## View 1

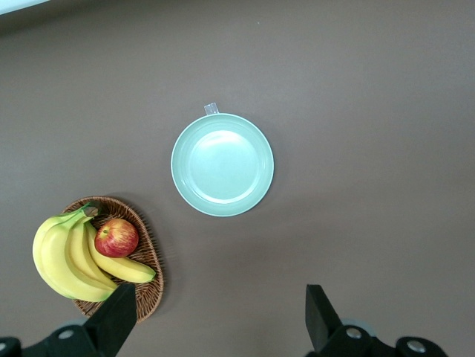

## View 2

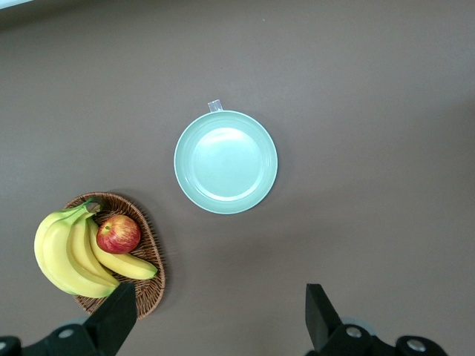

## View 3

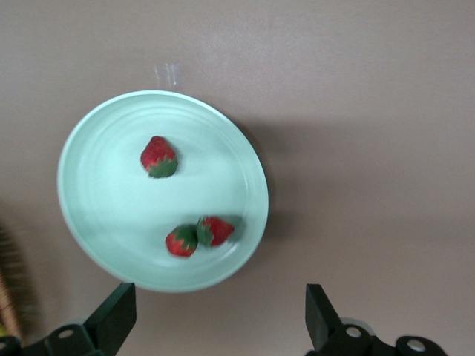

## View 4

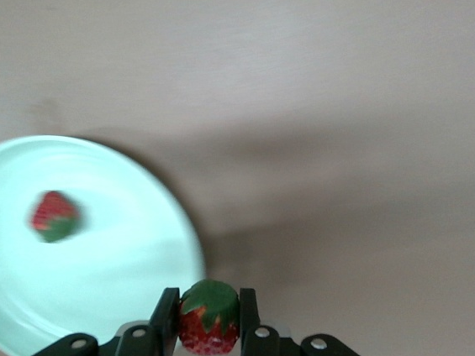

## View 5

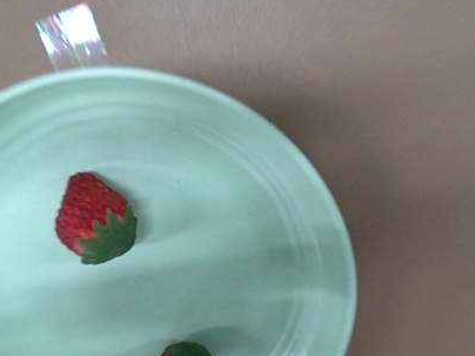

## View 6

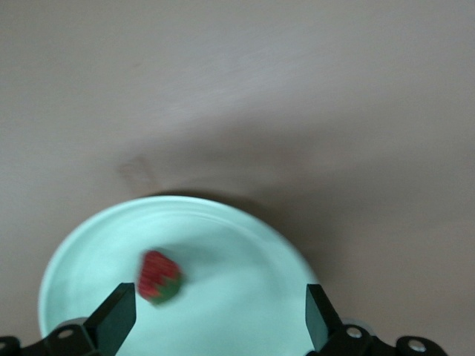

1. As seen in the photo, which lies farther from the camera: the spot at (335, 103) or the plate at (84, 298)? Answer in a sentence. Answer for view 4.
Of the pair the spot at (335, 103) and the plate at (84, 298), the one farther out is the plate at (84, 298).
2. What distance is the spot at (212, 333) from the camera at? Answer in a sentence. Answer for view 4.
The distance between the lens and the spot at (212, 333) is 0.13 meters.
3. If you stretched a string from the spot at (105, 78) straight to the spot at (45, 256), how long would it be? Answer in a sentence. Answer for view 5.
Measured in 3D, the distance from the spot at (105, 78) to the spot at (45, 256) is 0.09 meters.
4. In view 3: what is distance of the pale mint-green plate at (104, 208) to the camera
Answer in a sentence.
The pale mint-green plate at (104, 208) lies at roughly 0.29 meters from the camera.
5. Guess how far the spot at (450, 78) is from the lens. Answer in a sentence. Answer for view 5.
In camera coordinates, the spot at (450, 78) has a depth of 0.20 meters.
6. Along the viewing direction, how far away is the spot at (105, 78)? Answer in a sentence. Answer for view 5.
Looking through the camera, the spot at (105, 78) is about 0.17 meters away.
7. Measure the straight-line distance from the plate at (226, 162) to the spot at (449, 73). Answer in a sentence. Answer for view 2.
Measured point to point, the plate at (226, 162) and the spot at (449, 73) are 0.45 meters apart.
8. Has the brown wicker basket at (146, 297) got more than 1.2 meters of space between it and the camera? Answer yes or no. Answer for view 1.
no
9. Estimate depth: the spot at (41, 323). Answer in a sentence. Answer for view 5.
The estimated depth of the spot at (41, 323) from the camera is 0.21 meters.
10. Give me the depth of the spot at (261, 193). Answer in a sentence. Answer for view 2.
From the lens, the spot at (261, 193) is about 0.56 meters away.
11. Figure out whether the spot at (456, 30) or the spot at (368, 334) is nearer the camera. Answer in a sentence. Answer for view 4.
Comparing the spot at (368, 334) and the spot at (456, 30), the smaller distance from the camera belongs to the spot at (456, 30).
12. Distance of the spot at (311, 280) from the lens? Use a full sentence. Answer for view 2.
The camera's distance to the spot at (311, 280) comes out to 0.59 meters.
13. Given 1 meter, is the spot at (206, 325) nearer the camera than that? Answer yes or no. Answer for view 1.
yes
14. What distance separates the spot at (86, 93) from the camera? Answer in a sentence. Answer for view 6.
From the lens, the spot at (86, 93) is about 0.19 meters away.
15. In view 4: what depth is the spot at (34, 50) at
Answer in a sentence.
The range from the camera to the spot at (34, 50) is 0.23 meters.
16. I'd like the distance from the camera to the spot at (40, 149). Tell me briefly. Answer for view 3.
The depth of the spot at (40, 149) is 0.29 meters.
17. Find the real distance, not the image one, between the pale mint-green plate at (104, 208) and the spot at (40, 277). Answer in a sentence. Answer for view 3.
As the crow flies, the pale mint-green plate at (104, 208) to the spot at (40, 277) is 0.13 meters.
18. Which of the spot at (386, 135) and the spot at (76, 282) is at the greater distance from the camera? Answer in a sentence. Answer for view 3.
Between the spot at (76, 282) and the spot at (386, 135), the one that lies farther from the camera is the spot at (76, 282).
